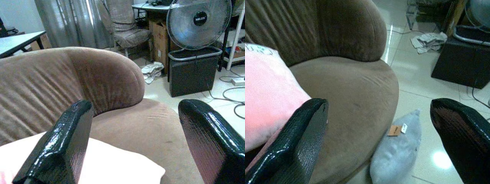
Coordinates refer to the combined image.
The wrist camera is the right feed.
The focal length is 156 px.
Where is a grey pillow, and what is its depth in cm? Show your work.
Position in the image: (396, 147)
Edges: (382, 139), (416, 157)
Span in the image = sqrt((416 - 382)^2 + (157 - 139)^2) = 38 px
Actual span: about 11.3 cm
Depth = focal length * actual span / span in the image = 156 * 11.3 / 38 = 46.4 cm
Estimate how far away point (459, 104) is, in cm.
8.0
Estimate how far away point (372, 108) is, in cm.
52.9
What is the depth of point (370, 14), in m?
0.627
